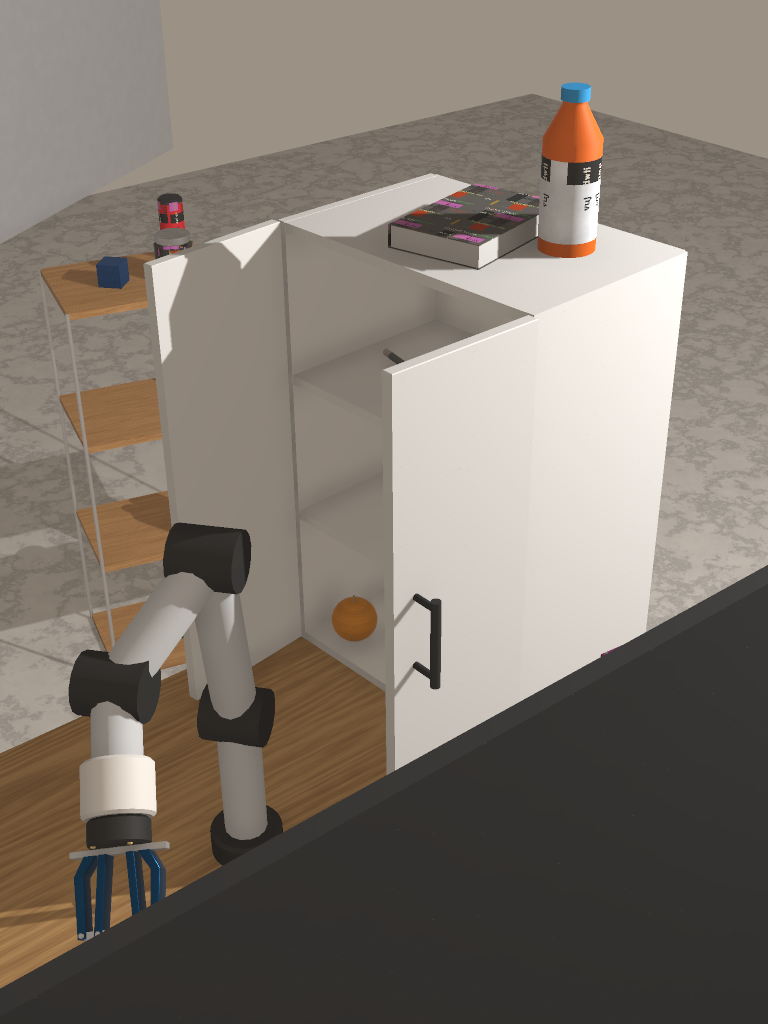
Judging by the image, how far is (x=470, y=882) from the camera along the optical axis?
1.14 metres

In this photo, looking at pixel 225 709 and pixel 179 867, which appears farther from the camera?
pixel 179 867

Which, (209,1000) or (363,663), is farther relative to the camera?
(363,663)

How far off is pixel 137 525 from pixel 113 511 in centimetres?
9.3

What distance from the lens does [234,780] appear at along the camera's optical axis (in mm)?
1443

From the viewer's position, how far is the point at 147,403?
302.5cm

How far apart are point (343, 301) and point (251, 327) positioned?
14.1 centimetres

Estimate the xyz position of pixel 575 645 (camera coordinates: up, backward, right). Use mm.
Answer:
(-158, -1611, 227)

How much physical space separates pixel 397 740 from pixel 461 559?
209mm

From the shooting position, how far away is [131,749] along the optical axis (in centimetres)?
122.3

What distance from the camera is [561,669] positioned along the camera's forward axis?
5.279 ft

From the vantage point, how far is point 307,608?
1.84m

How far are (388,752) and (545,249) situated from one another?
563 mm

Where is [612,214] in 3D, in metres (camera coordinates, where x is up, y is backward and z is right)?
(1.301, -5.938, 0.999)

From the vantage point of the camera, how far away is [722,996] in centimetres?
158.6

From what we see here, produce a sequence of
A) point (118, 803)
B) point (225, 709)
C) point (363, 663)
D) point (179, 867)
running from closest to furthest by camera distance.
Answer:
1. point (118, 803)
2. point (225, 709)
3. point (179, 867)
4. point (363, 663)

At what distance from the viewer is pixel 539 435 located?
1.40 metres

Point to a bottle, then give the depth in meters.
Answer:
[570, 177], 1.403 meters
